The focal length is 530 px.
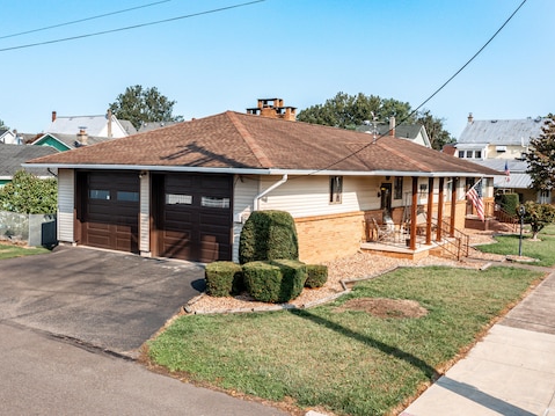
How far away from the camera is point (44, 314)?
34.5ft

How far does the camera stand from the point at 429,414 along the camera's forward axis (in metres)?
6.78

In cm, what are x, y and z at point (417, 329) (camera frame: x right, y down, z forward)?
(261, 227, 1010)

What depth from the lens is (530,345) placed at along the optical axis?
967 centimetres

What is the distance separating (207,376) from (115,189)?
11.2 m

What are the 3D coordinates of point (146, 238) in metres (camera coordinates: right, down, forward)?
(-4.12, 0.95, 16.57)

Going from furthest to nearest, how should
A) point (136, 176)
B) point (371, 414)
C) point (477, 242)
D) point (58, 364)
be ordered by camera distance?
point (477, 242) → point (136, 176) → point (58, 364) → point (371, 414)

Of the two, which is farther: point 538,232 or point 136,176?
point 538,232

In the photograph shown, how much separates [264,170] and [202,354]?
5.98 meters

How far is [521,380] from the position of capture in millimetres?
8038

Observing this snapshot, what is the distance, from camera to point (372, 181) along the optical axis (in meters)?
20.3

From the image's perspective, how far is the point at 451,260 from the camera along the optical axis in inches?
757

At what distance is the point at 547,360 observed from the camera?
8.91 m

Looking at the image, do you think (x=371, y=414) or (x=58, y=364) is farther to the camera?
(x=58, y=364)

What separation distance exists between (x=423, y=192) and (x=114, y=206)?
14527 millimetres

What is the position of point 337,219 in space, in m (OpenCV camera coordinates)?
(1.97, 0.38, 17.61)

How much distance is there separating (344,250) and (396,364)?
985cm

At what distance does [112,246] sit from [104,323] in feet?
26.4

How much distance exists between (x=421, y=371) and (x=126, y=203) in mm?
11864

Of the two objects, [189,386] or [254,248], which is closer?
[189,386]

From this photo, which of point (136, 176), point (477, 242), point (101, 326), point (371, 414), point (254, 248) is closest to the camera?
point (371, 414)

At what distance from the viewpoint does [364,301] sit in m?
12.1

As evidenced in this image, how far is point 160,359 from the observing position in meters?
8.26
